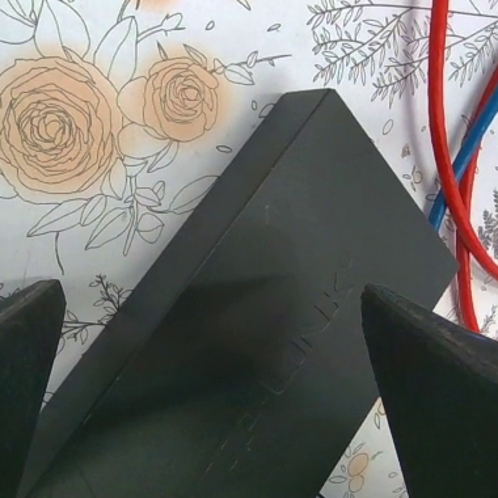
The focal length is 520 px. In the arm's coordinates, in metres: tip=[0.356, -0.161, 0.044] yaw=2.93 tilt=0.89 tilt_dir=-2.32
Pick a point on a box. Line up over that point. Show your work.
Box: at (252, 361)
Going straight down, the gripper lands at: (210, 296)
Gap right in the image ≈ 0.015 m
Gap up in the image ≈ -0.022 m
Image right, in the arm's axes = (cos(yaw), sin(yaw)) = (cos(2.93), sin(2.93)) = (-0.978, 0.210)
Image up, in the arm's axes = (-sin(yaw), cos(yaw)) = (-0.210, -0.978)
Move = gap right × image right + gap up × image up = 0.015 × (-0.978, 0.210) + (-0.022) × (-0.210, -0.978) = (-0.010, 0.025) m
Target = tip + move = (0.356, -0.161) + (-0.010, 0.025) = (0.346, -0.136) m
Length of the move = √((-0.010)² + 0.025²) = 0.027 m
Already lined up (within 0.02 m)? 0.027 ≥ 0.02, so no
